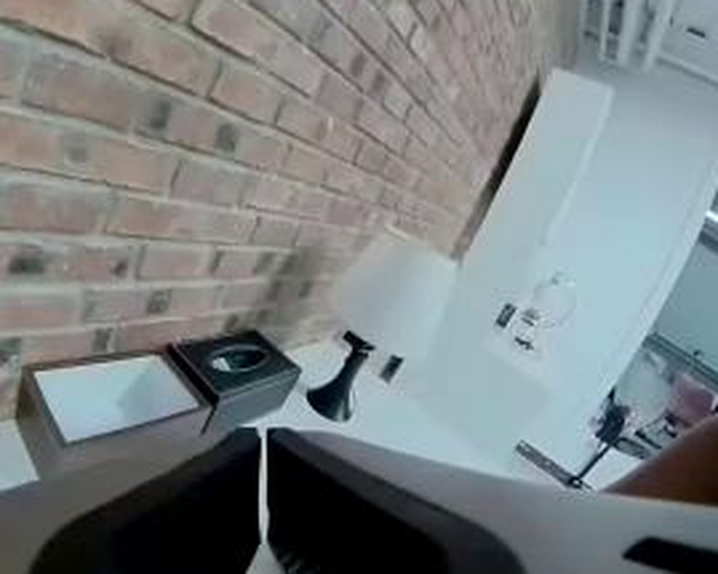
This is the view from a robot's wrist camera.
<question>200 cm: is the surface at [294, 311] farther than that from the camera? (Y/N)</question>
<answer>N</answer>
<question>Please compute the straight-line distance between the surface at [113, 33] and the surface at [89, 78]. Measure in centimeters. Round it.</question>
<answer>5 cm</answer>
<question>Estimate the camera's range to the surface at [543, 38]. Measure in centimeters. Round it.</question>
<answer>149 cm</answer>
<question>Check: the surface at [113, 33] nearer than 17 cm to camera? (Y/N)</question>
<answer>N</answer>
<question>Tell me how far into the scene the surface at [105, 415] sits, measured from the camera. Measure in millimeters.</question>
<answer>394 mm</answer>
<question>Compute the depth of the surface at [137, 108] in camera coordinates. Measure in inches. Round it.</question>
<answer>13 in</answer>
